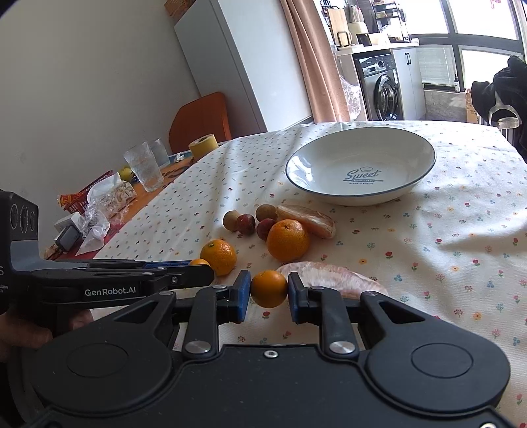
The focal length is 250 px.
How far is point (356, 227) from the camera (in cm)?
25.3
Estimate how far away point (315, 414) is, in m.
0.035
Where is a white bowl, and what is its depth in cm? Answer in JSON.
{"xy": [368, 165], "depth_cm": 34.0}
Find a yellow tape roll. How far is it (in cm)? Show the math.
Pixel: (200, 147)
Opposite edges: (191, 152), (216, 140)
Apparent size = √((216 − 191)² + (152 − 140)²) = 28 px
True size ≈ 7.7 cm
Depth = focal length × true size / apparent size = 250 × 7.7 / 28 = 68.8 cm
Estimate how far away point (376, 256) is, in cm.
21.5
